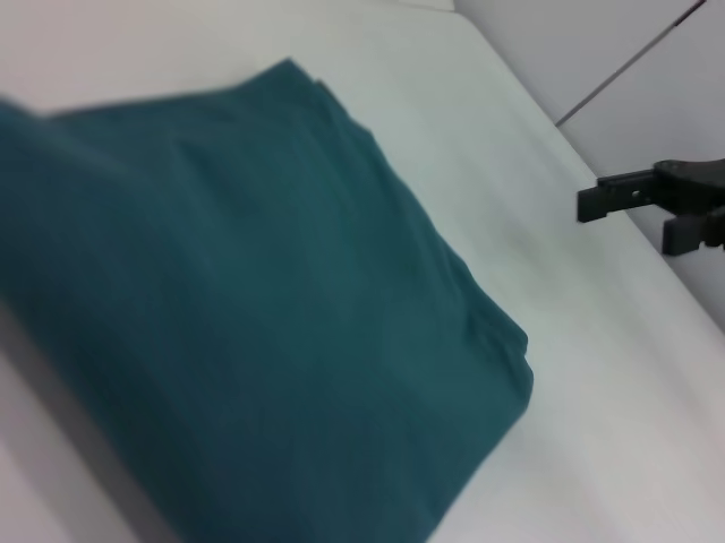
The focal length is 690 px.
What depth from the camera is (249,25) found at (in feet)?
1.580

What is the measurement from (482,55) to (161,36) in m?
0.471

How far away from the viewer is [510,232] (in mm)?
567

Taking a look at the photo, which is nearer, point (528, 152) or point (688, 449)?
point (688, 449)

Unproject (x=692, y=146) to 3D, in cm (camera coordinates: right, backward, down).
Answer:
(35.8, -73.9, -13.8)

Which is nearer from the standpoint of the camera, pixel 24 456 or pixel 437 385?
pixel 24 456

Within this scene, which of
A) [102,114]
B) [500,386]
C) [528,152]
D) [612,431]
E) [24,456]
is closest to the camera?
[24,456]

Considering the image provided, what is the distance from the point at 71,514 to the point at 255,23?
0.365 metres

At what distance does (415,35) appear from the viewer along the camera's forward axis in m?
0.681

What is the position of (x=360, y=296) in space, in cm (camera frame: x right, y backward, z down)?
(0.3, -37.8, 1.2)

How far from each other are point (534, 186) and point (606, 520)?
336 mm

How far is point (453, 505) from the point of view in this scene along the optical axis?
0.340m

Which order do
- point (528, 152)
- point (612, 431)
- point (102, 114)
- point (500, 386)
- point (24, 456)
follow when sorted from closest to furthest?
point (24, 456), point (102, 114), point (500, 386), point (612, 431), point (528, 152)

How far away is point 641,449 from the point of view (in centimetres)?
49.7

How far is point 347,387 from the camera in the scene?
32.6cm

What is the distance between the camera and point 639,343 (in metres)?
0.606

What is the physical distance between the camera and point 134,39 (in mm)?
388

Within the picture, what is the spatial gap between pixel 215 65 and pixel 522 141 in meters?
0.384

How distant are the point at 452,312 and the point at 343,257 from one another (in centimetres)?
8.1

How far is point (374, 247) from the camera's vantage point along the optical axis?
423 millimetres

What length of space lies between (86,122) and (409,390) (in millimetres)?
204

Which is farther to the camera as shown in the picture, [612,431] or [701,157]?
[701,157]

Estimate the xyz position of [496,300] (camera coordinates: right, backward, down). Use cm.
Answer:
(10.0, -48.9, 1.7)
